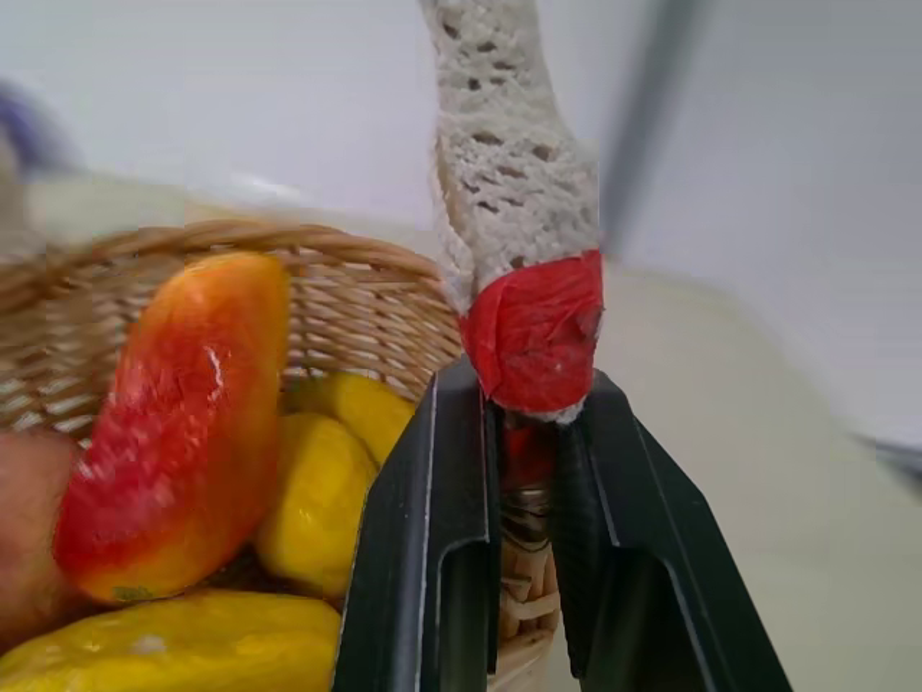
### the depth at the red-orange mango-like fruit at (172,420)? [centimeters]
14.9 cm

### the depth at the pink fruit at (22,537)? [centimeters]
15.5 cm

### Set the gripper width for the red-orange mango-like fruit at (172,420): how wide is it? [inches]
2.0 in

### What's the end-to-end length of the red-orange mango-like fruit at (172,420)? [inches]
4.2 in

